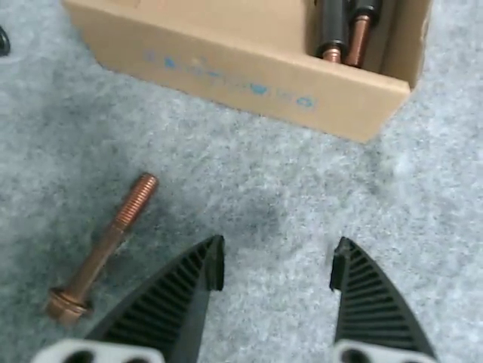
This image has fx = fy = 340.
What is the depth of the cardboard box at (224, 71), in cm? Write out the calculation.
Physical size ≈ 14.9 cm
Endpoints: (118, 71), (421, 71)
Size in the image = 421 - 118 = 303 px
Depth = focal length * physical size / size in the image = 340 * 14.9 / 303 = 16.7 cm
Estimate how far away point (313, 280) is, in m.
0.16
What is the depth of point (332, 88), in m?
0.14
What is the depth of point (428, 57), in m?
0.20
